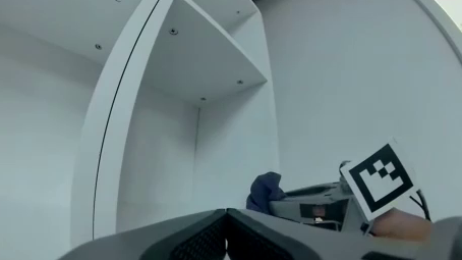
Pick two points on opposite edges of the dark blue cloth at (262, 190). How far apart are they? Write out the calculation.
True span ≈ 5.2 cm
Edges: (250, 187), (282, 197)
Span in the image = √((282 − 250)² + (197 − 187)²) = 34 px
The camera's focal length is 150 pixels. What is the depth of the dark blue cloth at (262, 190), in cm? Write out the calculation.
Depth = focal length × true span ÷ span in the image = 150 × 5.2 ÷ 34 = 22.9 cm
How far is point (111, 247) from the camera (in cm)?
5.0
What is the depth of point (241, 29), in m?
0.464
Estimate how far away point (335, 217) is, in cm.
14.9
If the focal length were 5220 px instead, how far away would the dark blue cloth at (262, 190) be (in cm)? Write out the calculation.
Depth = focal length × true span ÷ span in the image = 5220 × 5.2 ÷ 34 = 798.4 cm
